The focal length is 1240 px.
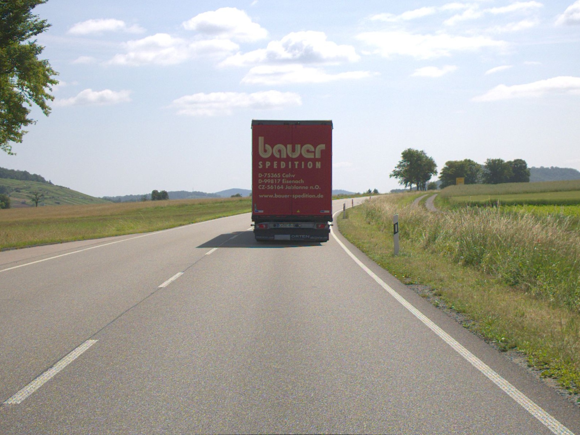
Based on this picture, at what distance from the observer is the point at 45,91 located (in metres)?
39.4

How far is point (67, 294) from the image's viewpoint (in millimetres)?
19315

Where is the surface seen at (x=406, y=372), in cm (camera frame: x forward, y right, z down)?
(1089, 102, 135)

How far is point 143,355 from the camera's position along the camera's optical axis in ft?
39.2

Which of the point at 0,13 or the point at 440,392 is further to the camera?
the point at 0,13

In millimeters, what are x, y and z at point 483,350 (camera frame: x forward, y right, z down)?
(12554, 1949, 1333)

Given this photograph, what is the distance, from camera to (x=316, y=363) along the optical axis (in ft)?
37.6

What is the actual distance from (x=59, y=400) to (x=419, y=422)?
276cm

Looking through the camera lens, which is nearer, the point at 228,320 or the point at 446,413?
the point at 446,413

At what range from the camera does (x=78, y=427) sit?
8.28 metres

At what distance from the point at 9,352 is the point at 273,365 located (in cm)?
273

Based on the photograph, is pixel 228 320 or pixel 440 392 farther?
pixel 228 320

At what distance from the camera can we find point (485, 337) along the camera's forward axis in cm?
1399

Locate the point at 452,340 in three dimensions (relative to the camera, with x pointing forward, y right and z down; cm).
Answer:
(1342, 175, 132)

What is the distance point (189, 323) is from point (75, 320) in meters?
1.43

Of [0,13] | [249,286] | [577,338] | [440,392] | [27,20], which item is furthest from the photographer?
[27,20]

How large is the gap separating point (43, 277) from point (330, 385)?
47.5 ft

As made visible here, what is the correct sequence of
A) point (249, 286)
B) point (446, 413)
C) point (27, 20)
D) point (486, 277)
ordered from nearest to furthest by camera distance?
1. point (446, 413)
2. point (249, 286)
3. point (486, 277)
4. point (27, 20)

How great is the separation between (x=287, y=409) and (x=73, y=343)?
4.53 metres

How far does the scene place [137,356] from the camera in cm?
1193

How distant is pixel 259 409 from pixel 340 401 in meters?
0.70

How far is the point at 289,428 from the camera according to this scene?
325 inches

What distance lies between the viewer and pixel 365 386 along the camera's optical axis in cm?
1009
